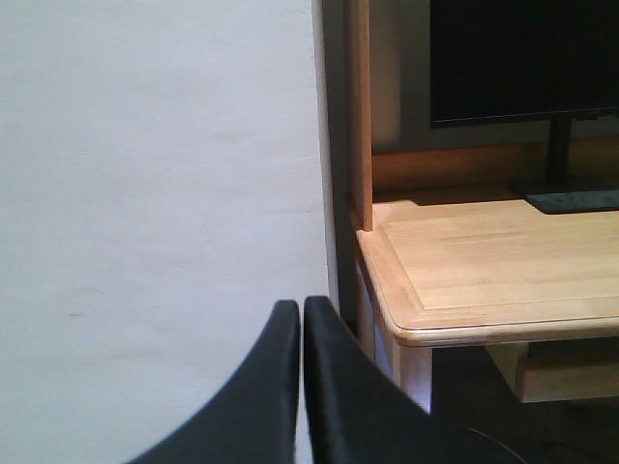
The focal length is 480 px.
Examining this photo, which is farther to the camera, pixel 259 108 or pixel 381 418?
pixel 259 108

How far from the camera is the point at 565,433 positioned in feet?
4.307

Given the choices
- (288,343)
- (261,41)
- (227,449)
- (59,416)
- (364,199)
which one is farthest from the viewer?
(59,416)

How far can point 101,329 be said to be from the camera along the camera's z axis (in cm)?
86.7

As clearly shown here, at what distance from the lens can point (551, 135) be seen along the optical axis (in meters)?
0.928

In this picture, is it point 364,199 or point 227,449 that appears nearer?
point 227,449

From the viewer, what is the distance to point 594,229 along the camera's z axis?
74.0 cm

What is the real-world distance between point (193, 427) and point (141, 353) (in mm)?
893

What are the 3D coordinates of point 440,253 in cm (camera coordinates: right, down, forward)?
(20.5, 6.1, 70.3)

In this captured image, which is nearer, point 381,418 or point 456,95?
point 381,418

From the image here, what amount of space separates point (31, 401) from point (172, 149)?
0.578m

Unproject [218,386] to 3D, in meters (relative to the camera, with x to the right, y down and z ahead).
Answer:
(-0.155, 0.330, 0.912)

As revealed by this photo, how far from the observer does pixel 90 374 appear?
0.899m

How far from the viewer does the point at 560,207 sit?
0.831 metres

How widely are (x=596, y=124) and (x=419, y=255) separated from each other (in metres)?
0.588

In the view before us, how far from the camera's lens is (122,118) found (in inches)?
29.17

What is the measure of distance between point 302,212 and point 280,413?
724mm

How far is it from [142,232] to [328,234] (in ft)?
1.021

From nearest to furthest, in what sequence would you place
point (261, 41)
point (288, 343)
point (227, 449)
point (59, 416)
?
point (227, 449) < point (288, 343) < point (261, 41) < point (59, 416)

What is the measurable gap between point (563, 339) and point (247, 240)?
480mm

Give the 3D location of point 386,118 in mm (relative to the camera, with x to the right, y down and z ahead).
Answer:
(180, -196, 1006)

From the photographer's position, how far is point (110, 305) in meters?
0.851

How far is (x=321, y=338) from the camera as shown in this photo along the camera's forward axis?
95mm
